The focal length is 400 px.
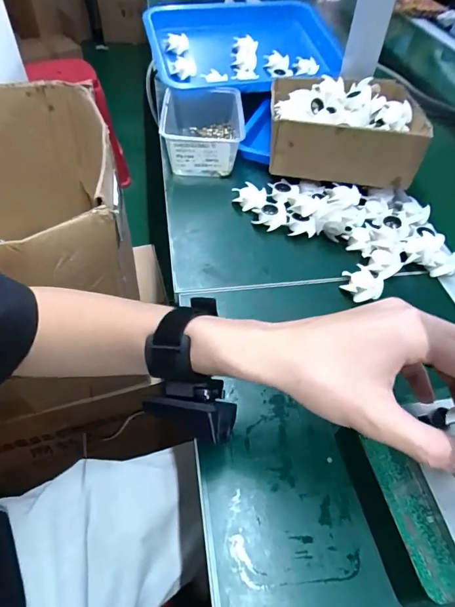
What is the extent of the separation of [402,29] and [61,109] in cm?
108.5

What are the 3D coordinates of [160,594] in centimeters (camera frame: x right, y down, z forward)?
(-7.6, 32.8, 44.6)

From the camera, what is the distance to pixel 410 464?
0.916ft

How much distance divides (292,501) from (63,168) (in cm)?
72.8

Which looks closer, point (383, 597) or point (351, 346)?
point (351, 346)

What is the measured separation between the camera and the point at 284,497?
30.1 cm

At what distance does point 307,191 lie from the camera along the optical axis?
1.713ft

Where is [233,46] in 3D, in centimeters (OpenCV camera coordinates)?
(1.0, -45.5, 70.1)

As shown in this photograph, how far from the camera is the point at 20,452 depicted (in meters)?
0.79

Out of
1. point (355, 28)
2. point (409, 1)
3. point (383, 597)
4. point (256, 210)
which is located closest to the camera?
point (383, 597)

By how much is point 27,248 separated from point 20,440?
529mm

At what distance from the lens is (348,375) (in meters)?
0.23

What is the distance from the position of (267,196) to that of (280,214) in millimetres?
44

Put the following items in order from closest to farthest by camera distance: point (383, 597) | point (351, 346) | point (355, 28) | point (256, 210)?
point (351, 346), point (383, 597), point (256, 210), point (355, 28)

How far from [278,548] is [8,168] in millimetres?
773

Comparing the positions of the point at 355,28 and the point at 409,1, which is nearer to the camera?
the point at 355,28

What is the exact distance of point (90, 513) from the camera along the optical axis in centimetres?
43.5

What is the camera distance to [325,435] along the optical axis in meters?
0.33

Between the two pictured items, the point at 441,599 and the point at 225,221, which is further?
the point at 225,221

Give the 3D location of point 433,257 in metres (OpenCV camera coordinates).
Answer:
(0.236, -0.052, 0.453)

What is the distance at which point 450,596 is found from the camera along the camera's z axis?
23.0 cm

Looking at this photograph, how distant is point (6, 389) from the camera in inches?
23.72
